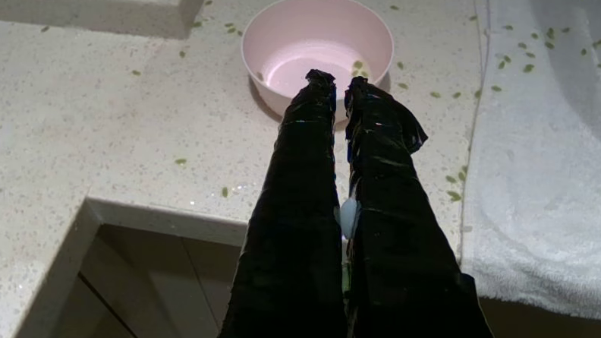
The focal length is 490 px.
Could you tell me how far apart point (345, 44) and point (492, 234) really are? Answer: approximately 20.8 centimetres
Could you tell me how far apart point (562, 175) and point (41, 225) really are? Answer: approximately 38.7 centimetres
Could you tell me how far apart point (545, 220) and point (223, 173) really are? Answer: approximately 23.6 centimetres
